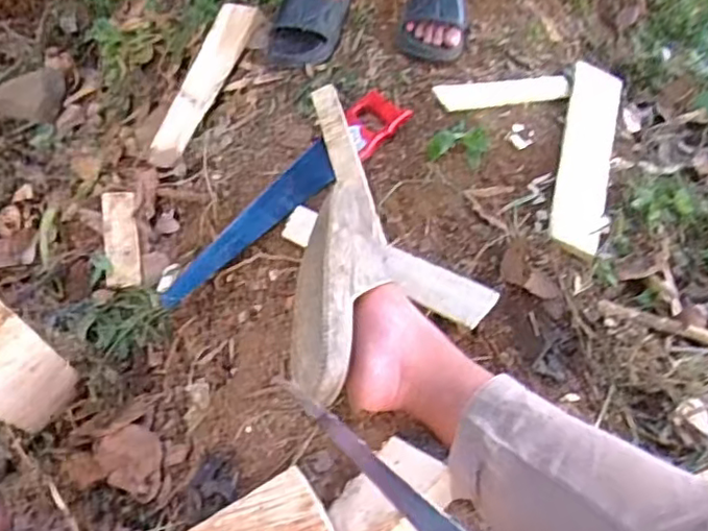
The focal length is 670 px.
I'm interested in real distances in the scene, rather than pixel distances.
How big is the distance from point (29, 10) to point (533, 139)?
1310 mm

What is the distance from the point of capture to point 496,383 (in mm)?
694

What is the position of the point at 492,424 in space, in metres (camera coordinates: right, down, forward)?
(0.136, 0.155, 0.648)

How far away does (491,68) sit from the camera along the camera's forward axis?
1174mm

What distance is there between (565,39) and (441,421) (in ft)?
3.446

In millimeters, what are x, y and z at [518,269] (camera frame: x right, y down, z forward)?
(221, 6, 885)

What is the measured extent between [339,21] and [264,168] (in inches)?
13.46

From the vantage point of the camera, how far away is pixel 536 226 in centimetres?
95.5

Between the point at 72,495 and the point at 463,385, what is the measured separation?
0.497m

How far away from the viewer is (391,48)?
122.1cm

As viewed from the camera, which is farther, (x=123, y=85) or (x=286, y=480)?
(x=123, y=85)

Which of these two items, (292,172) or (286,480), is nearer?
(286,480)

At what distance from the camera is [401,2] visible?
51.50 inches

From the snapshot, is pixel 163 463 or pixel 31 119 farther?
pixel 31 119

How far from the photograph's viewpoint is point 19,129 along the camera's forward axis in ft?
4.823

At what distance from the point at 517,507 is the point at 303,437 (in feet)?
0.782

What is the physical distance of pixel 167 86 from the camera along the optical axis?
137.0cm

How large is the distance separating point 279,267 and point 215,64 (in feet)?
1.733

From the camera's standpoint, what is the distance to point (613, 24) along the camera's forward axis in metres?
1.628

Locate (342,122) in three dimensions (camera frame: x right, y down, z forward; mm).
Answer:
(-17, -222, 1042)

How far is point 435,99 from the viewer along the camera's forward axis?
3.603 ft

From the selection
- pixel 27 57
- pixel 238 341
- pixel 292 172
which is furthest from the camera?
pixel 27 57

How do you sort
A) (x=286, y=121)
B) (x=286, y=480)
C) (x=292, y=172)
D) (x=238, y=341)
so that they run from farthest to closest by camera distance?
(x=286, y=121)
(x=292, y=172)
(x=238, y=341)
(x=286, y=480)
